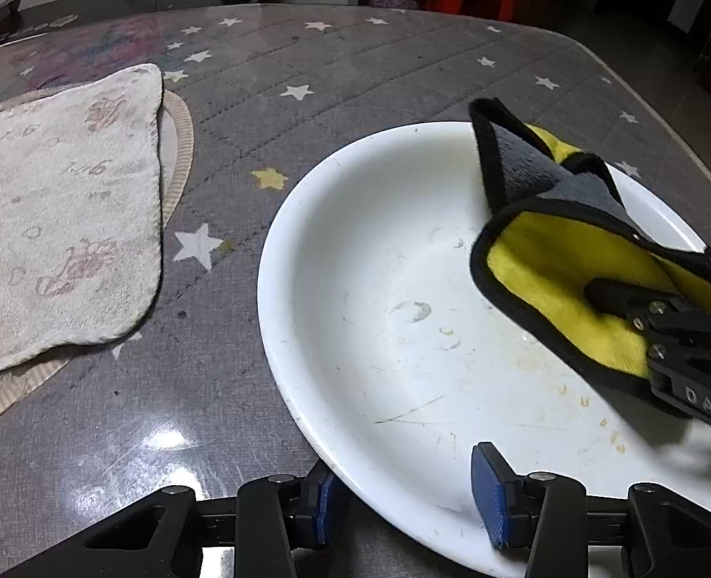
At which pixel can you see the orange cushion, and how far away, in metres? Orange cushion not visible
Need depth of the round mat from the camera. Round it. Approximately 0.28 m
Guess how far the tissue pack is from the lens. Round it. Not visible
